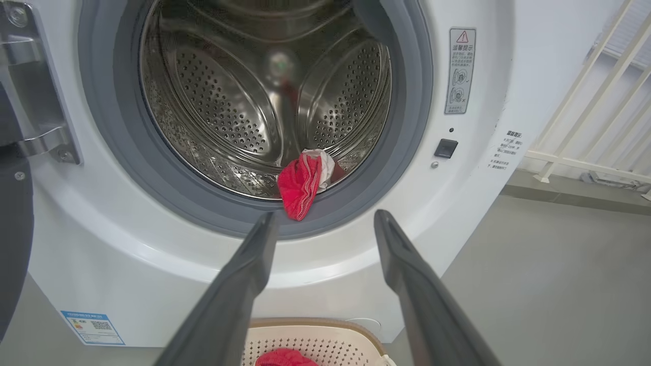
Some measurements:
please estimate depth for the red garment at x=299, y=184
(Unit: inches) 14.5 in
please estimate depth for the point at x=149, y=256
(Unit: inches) 11.9 in
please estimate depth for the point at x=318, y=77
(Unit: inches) 21.9 in
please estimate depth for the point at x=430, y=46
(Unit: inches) 8.7 in
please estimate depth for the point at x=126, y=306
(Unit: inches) 13.5 in
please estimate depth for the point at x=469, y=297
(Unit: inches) 26.5 in
